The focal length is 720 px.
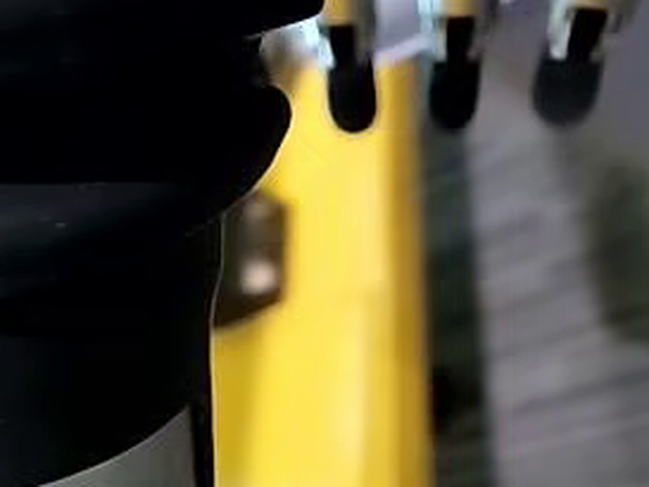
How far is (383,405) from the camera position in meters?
0.551

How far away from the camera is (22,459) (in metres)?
0.061

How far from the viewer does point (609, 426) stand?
1.855 feet

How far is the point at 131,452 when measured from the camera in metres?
0.066

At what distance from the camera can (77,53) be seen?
47 millimetres

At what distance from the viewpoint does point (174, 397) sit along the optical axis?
6.8 centimetres

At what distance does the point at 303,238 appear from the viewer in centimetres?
59.4

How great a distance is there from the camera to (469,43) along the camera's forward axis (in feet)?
0.453

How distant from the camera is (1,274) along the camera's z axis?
51 millimetres
